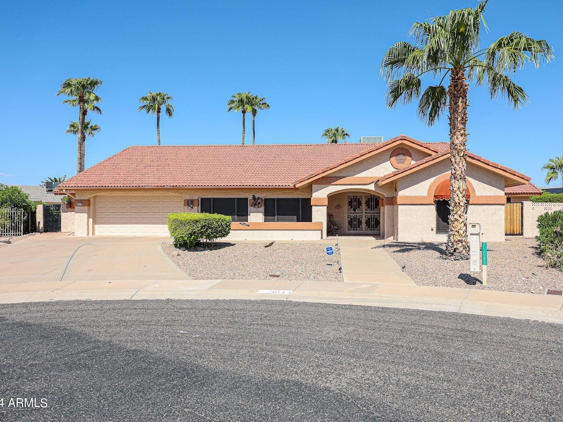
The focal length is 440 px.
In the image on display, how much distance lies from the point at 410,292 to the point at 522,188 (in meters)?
17.4

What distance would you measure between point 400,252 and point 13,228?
71.8 ft

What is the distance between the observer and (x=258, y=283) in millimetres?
11903

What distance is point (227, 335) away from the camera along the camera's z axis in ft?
23.1

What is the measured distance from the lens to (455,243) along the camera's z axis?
1479 centimetres

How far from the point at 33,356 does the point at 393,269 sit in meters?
10.1

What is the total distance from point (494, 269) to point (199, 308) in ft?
28.9

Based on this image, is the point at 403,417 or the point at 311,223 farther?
the point at 311,223

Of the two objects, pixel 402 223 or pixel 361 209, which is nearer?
pixel 402 223

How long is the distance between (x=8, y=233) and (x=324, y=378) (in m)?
25.9

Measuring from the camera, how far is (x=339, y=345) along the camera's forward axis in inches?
257

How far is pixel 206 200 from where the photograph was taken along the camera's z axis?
24348 mm

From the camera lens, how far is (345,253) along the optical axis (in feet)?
55.3

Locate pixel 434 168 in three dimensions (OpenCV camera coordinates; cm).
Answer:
(701, -196, 2022)

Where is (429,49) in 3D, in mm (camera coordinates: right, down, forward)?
(4780, -5216, 14193)

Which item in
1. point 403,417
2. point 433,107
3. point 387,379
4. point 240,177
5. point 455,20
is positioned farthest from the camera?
point 240,177

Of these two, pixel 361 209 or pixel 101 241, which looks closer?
pixel 101 241

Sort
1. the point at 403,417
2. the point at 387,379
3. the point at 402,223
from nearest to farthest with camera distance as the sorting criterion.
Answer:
the point at 403,417
the point at 387,379
the point at 402,223

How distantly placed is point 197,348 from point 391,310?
13.8 feet

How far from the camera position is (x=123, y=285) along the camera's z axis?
12209 mm

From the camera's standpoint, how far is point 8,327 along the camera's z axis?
7761 mm

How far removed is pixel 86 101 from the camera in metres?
38.6

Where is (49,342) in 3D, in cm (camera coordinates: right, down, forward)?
(-348, 198, 676)
